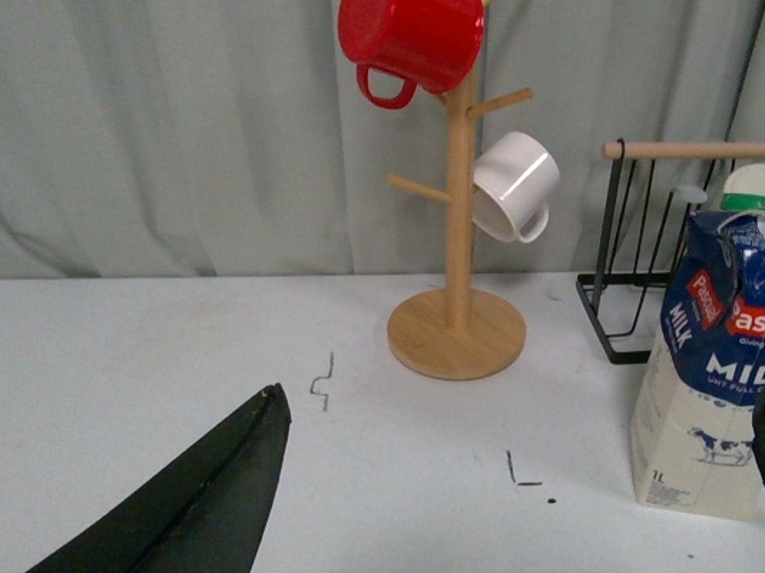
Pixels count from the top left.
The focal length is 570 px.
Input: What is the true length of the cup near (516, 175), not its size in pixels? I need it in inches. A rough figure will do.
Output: Roughly 4 in
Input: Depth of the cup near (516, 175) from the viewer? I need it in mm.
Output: Roughly 456 mm
